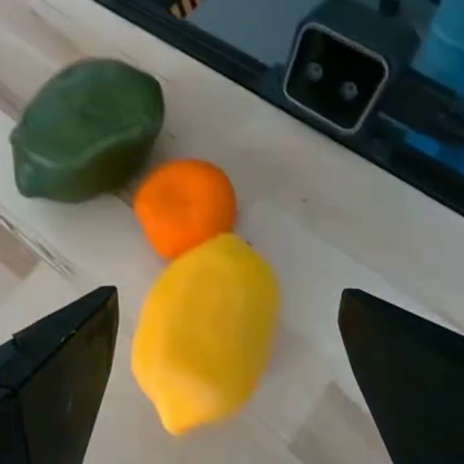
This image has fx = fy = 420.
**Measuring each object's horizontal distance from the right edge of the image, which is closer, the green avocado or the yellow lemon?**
the yellow lemon

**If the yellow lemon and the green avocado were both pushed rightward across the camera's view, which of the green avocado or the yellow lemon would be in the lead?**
the yellow lemon

